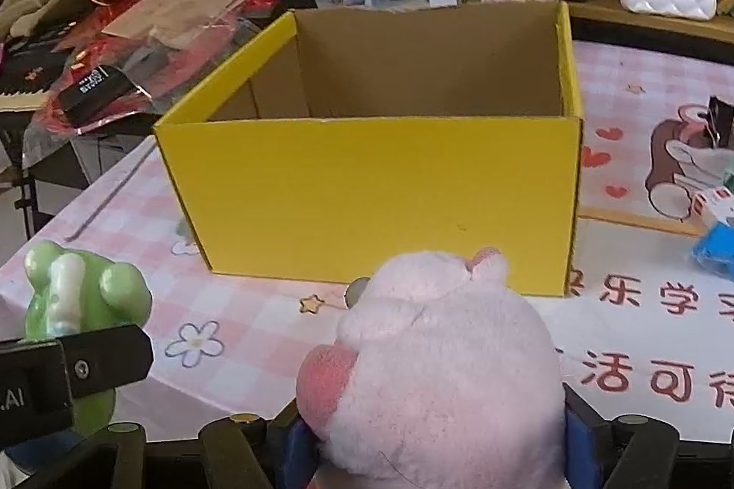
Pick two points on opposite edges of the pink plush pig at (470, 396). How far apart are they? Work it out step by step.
Physical span ≈ 5.6 cm
Edges: (300, 403), (564, 393)
Apparent span = sqrt((564 - 300)^2 + (403 - 393)^2) = 264 px
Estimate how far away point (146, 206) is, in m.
0.45
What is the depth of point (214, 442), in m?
0.09
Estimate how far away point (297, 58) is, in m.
0.47
